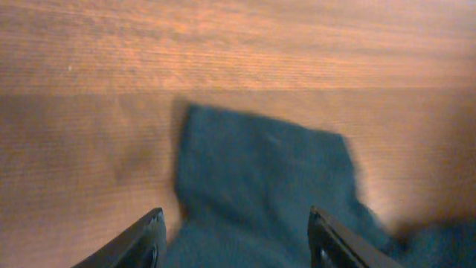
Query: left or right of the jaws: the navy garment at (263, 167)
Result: right
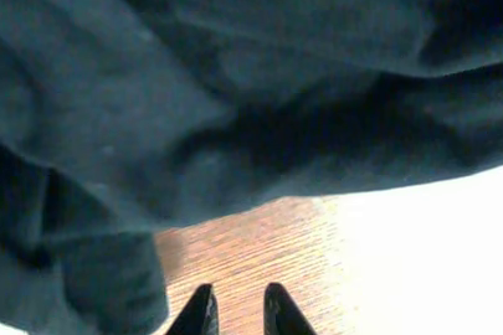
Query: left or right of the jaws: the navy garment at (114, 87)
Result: left
